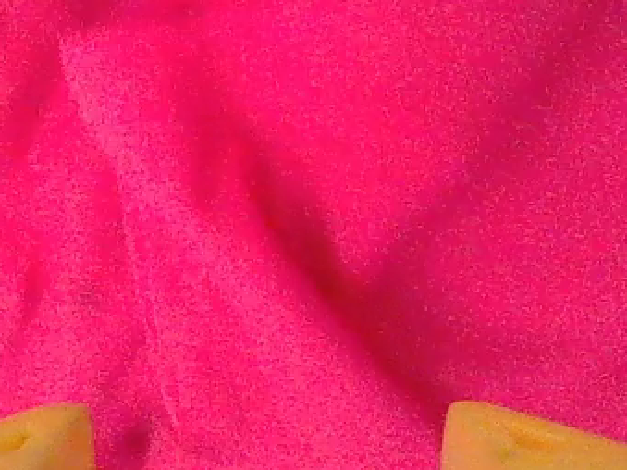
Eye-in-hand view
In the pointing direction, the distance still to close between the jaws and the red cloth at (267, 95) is 0.08 m.
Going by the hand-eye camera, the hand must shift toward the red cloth up.
